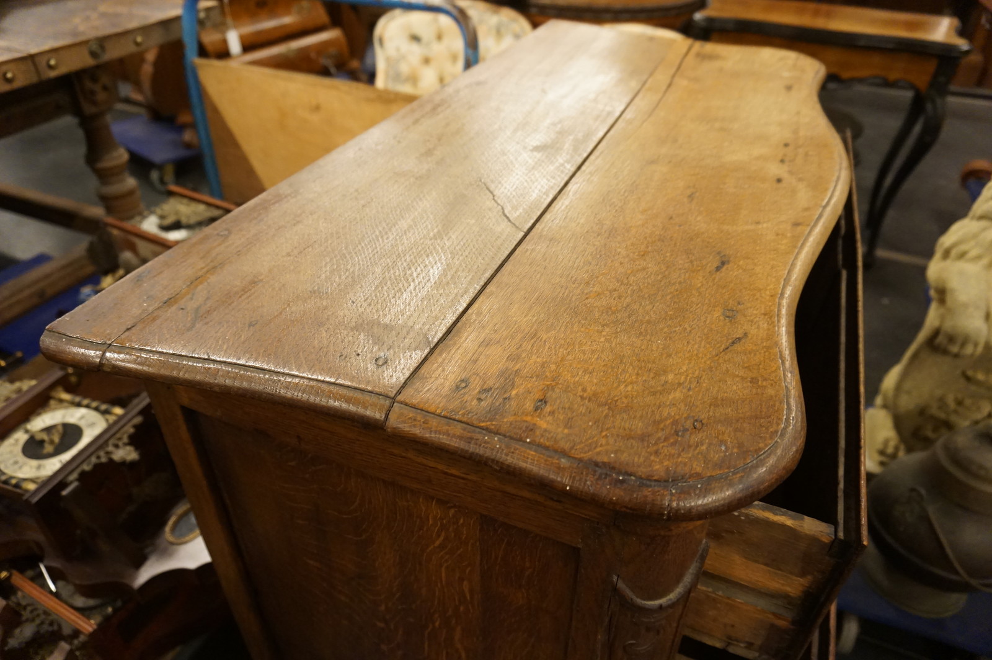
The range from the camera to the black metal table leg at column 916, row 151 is 2.01 meters.
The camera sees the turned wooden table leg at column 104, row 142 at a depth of 1.95 meters.
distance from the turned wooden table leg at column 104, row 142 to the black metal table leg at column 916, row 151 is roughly 2.00 meters
